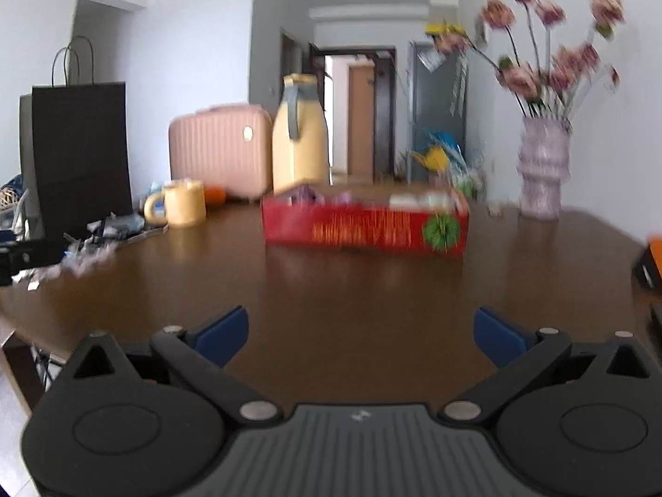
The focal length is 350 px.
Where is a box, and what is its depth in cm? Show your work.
Pixel: (370, 223)
Edge pixels: (262, 209), (467, 223)
Size in pixels = √((467 − 262)² + (223 − 209)²) = 205 px
Real size ≈ 31.3 cm
Depth = focal length × real size / size in pixels = 350 × 31.3 / 205 = 53.4 cm
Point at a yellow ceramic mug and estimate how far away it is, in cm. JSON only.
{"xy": [183, 198], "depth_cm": 63.1}
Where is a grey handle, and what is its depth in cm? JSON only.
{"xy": [292, 95], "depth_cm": 68.8}
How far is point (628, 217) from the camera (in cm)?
63.0
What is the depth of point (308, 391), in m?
0.234
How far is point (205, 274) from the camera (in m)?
0.425
